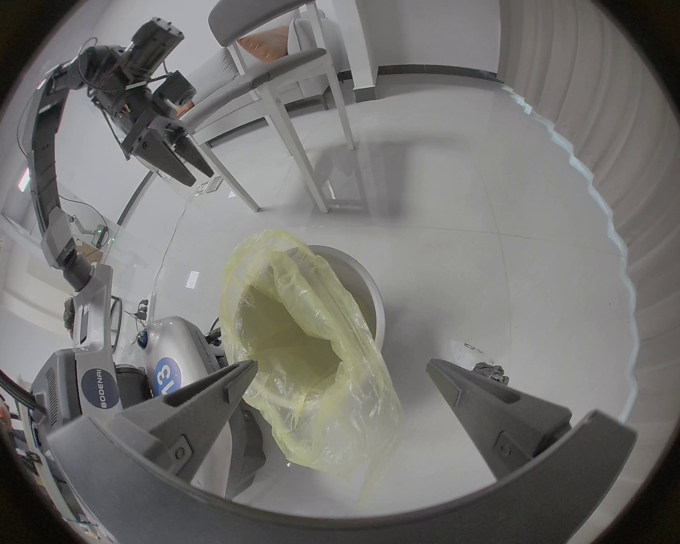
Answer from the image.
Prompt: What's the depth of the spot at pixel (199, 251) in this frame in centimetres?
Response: Close to 74 centimeters.

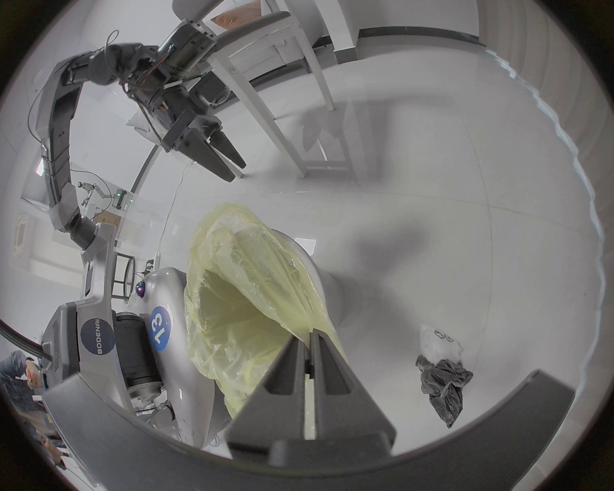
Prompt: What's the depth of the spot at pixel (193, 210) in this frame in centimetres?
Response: Close to 79 centimeters.

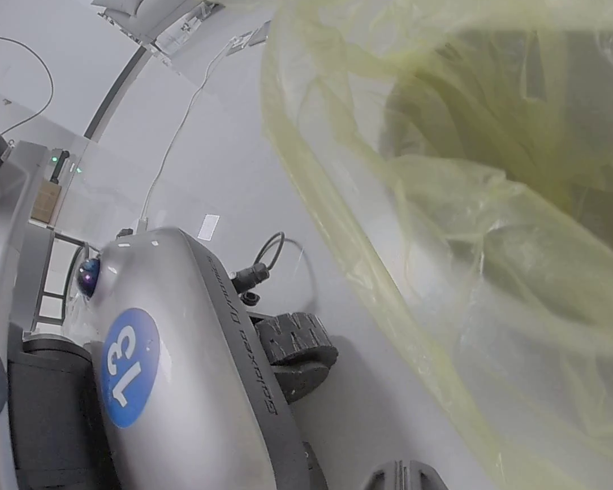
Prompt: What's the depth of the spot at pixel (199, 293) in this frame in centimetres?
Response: Close to 25 centimeters.

